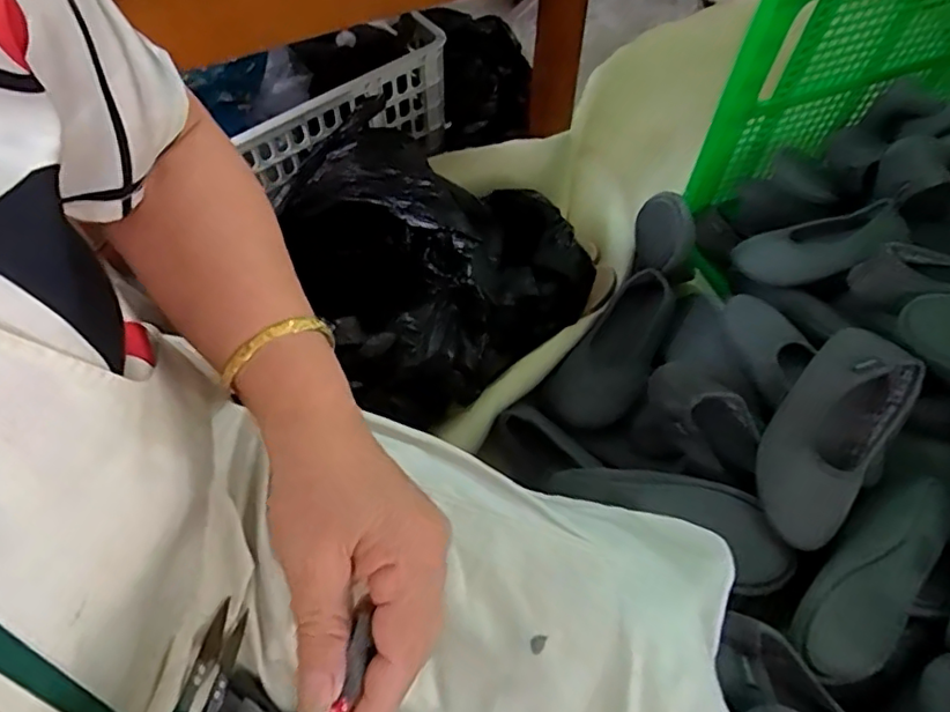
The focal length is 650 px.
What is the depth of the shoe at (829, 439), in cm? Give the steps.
Edges: (890, 342), (774, 531)
Physical size across the view ~ 22.7 cm
Apparent size = sqrt((890 - 774)**2 + (531 - 342)**2) = 222 px
Depth = focal length * physical size / apparent size = 650 * 22.7 / 222 = 66.5 cm
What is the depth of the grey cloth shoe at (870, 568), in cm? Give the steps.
Edges: (933, 478), (820, 674)
Physical size across the view ~ 21.9 cm
Apparent size = sqrt((933 - 820)**2 + (674 - 478)**2) = 226 px
Depth = focal length * physical size / apparent size = 650 * 21.9 / 226 = 63.0 cm
